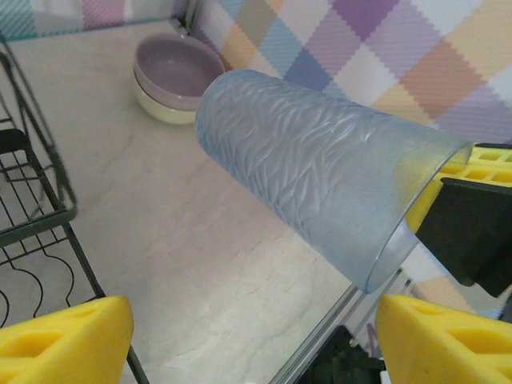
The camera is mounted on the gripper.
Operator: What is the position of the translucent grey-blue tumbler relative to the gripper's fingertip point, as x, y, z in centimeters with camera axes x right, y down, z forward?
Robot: (3.8, -4.6, 4.6)
